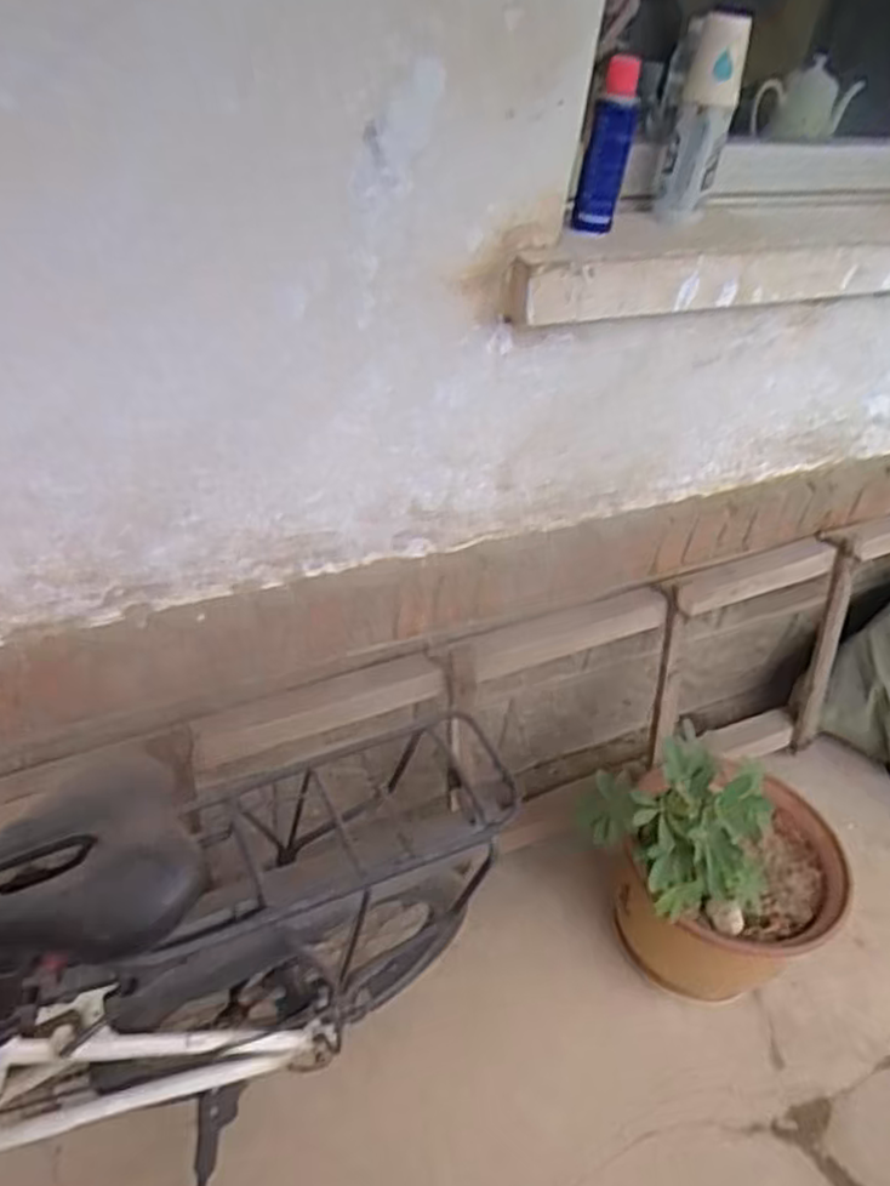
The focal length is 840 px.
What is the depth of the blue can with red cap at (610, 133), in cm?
99.5
